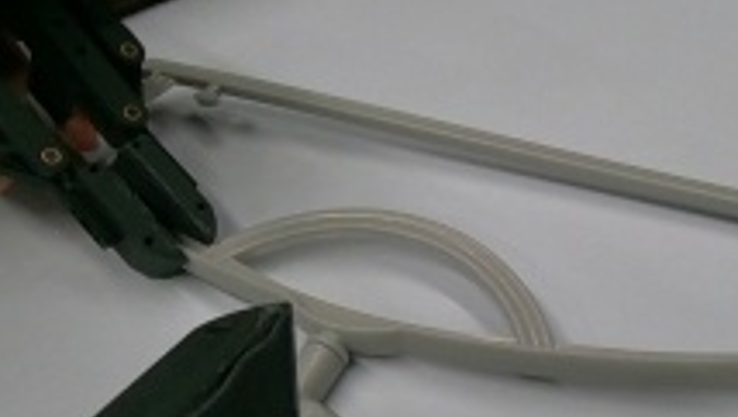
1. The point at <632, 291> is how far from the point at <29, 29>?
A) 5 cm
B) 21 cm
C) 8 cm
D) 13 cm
B) 21 cm
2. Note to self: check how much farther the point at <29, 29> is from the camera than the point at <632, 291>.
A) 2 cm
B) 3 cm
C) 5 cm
C) 5 cm
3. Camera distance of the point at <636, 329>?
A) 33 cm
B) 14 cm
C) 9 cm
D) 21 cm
D) 21 cm
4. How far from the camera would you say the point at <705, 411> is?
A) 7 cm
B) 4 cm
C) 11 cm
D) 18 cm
D) 18 cm
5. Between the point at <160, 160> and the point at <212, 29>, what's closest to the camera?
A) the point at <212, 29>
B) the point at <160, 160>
B) the point at <160, 160>
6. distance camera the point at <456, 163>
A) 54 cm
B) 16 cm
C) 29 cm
C) 29 cm
